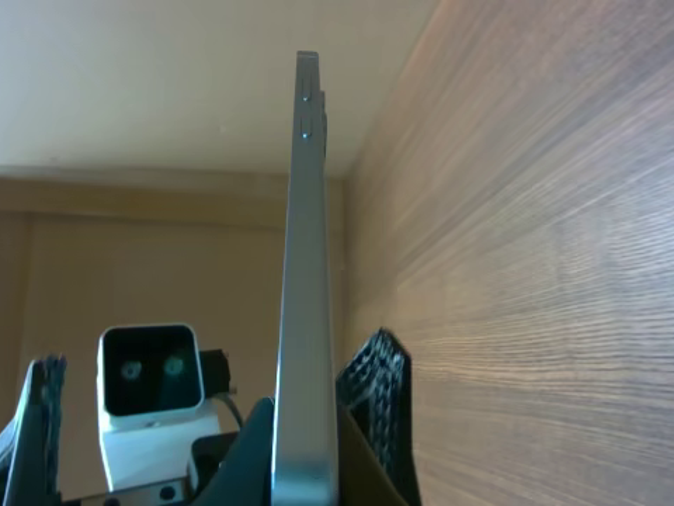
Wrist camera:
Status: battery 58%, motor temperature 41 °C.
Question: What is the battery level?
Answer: The battery level is 58%.

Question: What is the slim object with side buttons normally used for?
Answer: Making calls and using apps

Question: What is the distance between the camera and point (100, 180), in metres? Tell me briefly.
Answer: I'd say 0.848 m.

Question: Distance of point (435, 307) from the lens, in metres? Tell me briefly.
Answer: Somewhere near 0.462 m.

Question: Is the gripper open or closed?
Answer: The gripper is closed around a thin, flat object.

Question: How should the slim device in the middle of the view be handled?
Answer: Grip it gently but securely, and avoid pressing the side buttons or dropping it.

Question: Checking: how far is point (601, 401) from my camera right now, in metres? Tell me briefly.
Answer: That's 0.248 m.

